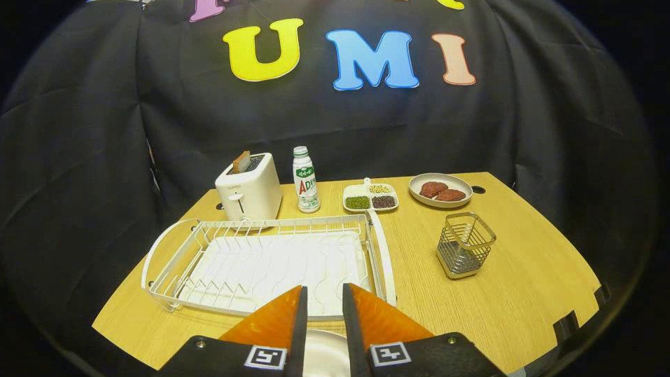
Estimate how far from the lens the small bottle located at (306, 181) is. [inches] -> Approx. 22.6 inches
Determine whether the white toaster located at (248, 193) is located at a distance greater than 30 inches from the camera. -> No
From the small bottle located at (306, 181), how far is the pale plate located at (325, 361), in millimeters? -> Approx. 457 millimeters
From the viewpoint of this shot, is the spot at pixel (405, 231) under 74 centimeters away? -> Yes
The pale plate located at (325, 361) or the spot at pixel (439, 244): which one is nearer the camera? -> The pale plate located at (325, 361)
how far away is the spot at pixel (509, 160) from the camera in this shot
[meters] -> Approx. 0.879 meters
